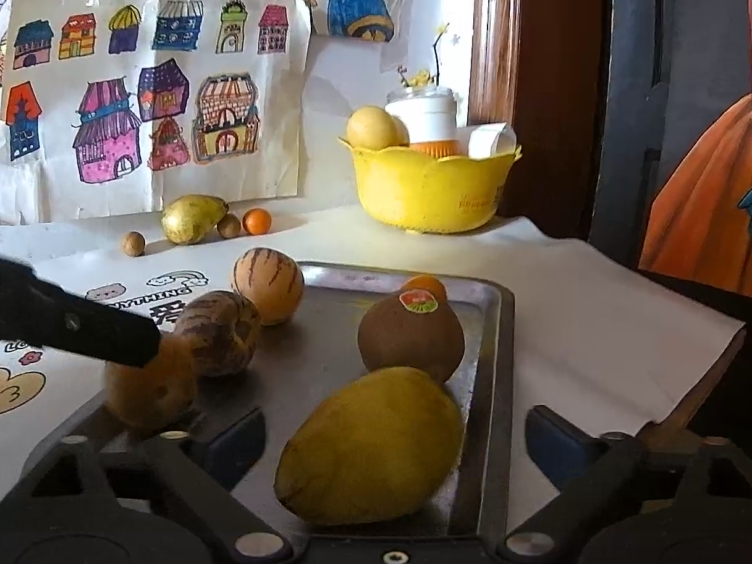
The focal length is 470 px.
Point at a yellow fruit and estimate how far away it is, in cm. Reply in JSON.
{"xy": [371, 130], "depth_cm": 45.7}
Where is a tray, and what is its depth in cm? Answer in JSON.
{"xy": [306, 358], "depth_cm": 27.9}
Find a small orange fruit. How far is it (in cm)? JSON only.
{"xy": [258, 218], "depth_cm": 49.6}
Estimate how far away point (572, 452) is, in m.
0.098
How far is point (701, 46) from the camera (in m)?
0.537
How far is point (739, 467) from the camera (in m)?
0.065
